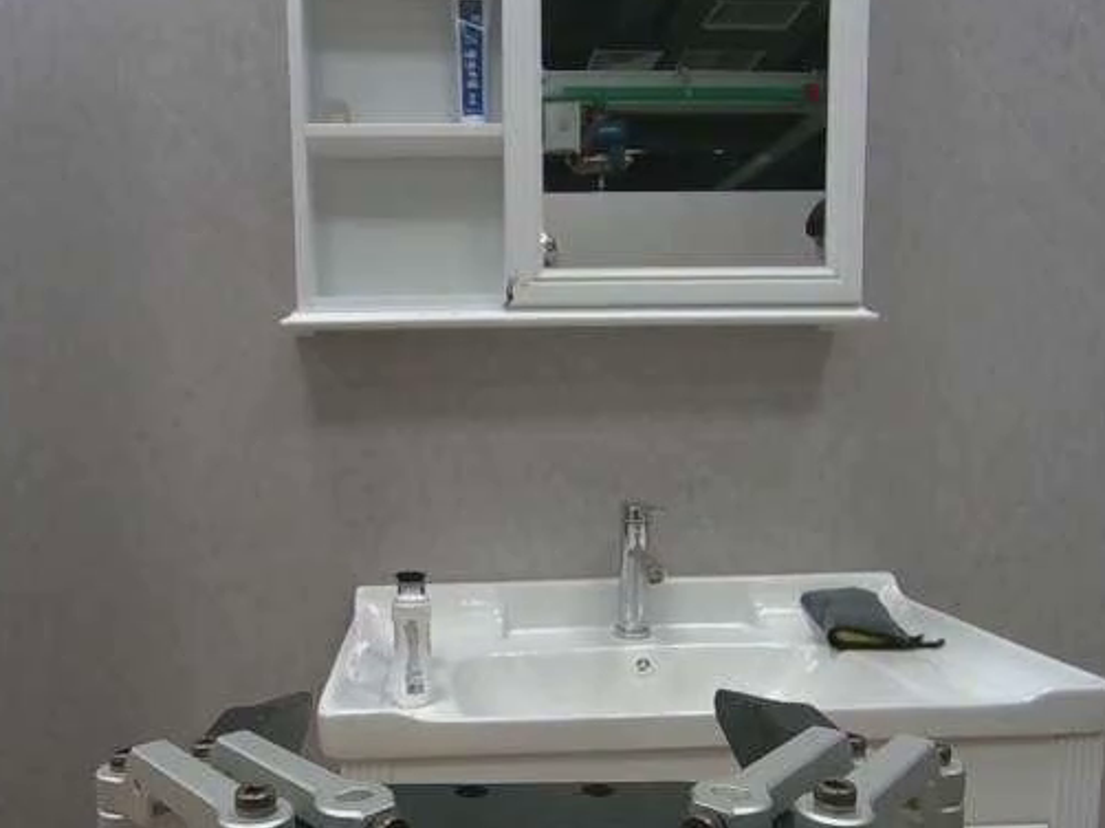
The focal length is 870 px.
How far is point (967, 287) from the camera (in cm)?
126.7
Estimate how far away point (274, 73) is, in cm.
119.5
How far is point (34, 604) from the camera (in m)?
1.267
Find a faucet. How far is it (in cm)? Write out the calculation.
Position in the image: (639, 569)
Endpoints: (637, 637), (644, 505)
Apparent size = √((644 − 637)² + (637 − 505)²) = 132 px
Physical size ≈ 19.0 cm
Distance from the camera = focal length × physical size ÷ apparent size = 870 × 19.0 ÷ 132 = 125.2 cm
